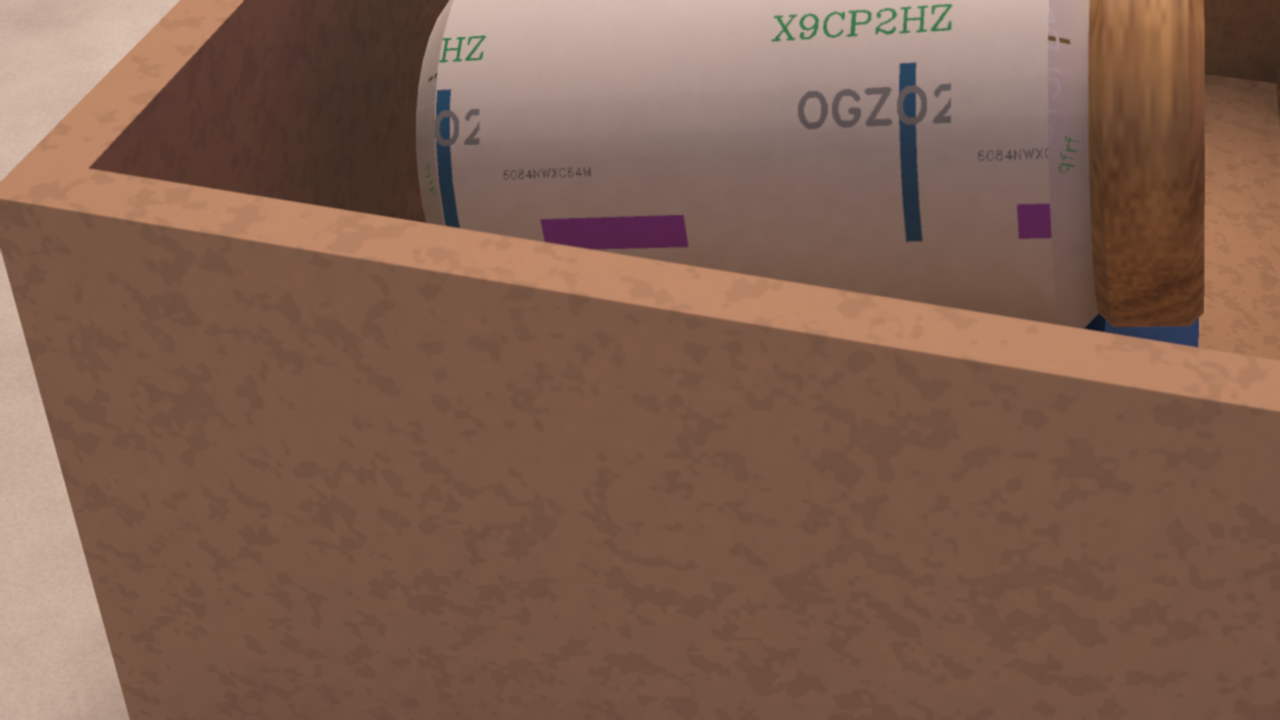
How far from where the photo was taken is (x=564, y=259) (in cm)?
19.8

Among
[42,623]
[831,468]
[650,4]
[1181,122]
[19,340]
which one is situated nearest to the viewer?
[831,468]

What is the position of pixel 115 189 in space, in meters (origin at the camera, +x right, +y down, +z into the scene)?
(-0.064, -0.021, 0.207)

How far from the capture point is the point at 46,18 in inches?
19.21

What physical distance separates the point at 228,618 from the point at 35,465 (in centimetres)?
11.7

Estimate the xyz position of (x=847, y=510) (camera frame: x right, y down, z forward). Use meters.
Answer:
(0.025, 0.018, 0.203)

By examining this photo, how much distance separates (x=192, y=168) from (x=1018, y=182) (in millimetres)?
115

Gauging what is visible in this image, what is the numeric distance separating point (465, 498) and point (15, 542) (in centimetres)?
14.7

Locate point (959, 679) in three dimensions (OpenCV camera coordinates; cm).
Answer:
(4.1, 4.1, 21.6)

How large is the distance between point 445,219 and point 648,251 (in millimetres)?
32

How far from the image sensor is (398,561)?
0.229m

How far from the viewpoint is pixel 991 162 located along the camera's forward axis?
230 millimetres

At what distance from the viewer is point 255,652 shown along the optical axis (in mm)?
250

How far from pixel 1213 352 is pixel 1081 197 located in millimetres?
51

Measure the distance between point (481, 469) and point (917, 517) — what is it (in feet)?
0.180

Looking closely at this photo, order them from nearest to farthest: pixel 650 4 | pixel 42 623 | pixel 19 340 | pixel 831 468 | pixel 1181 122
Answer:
pixel 831 468, pixel 1181 122, pixel 650 4, pixel 42 623, pixel 19 340

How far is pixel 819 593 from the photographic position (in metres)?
0.213

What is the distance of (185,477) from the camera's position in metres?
0.229

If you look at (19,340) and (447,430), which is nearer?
(447,430)

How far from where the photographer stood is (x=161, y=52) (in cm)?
23.3

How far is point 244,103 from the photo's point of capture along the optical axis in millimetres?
251

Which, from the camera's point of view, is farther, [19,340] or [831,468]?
[19,340]

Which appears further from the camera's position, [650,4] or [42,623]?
[42,623]
